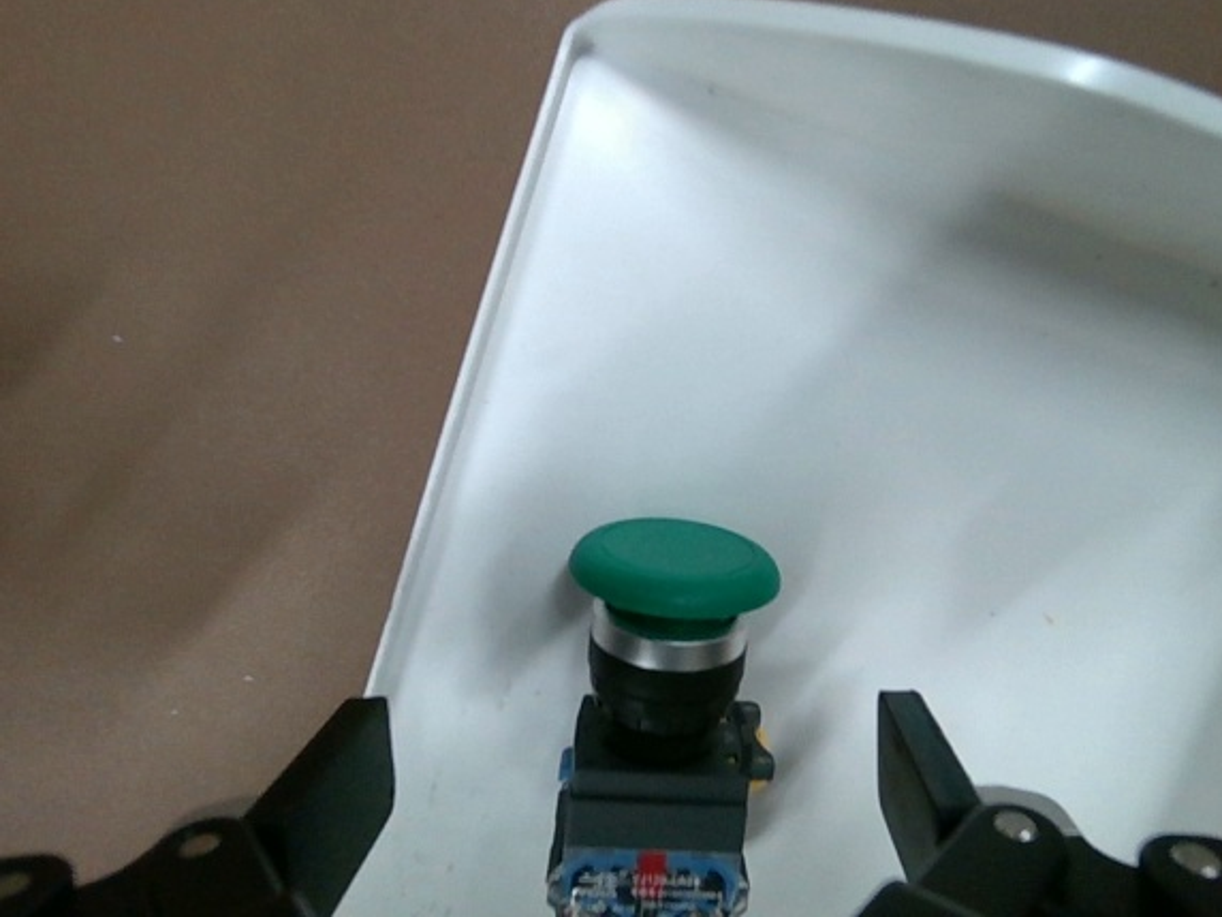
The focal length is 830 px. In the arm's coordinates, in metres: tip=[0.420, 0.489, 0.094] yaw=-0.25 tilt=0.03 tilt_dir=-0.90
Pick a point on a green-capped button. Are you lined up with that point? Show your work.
Green-capped button: at (676, 569)
Going straight down, the gripper lands at: (636, 663)
Error right in the picture ≈ 0.009 m
Error up in the picture ≈ 0.020 m
Picture right, in the arm's axes = (cos(yaw), sin(yaw)) = (cos(-0.25), sin(-0.25)) = (0.969, -0.247)
Picture up, in the arm's axes = (-sin(yaw), cos(yaw)) = (0.247, 0.969)
Move = error right × picture right + error up × picture up = 0.009 × (0.969, -0.247) + 0.020 × (0.247, 0.969) = (0.014, 0.017) m
Target = tip + move = (0.420, 0.489) + (0.014, 0.017) = (0.434, 0.506) m
Length of the move = √(0.014² + 0.017²) = 0.022 m
Lined up (within 0.02 m)? 0.022 ≥ 0.02, so no
